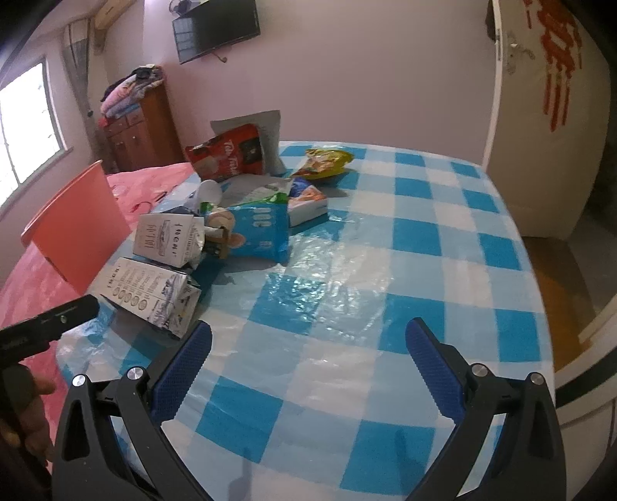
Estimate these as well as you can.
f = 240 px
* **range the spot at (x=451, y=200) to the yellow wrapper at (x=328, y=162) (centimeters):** 20
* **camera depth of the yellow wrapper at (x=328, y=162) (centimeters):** 36
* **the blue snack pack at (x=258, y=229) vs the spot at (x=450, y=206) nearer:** blue snack pack at (x=258, y=229)
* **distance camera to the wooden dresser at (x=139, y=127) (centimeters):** 143
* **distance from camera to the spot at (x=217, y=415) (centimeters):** 14
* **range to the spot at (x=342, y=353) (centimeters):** 18
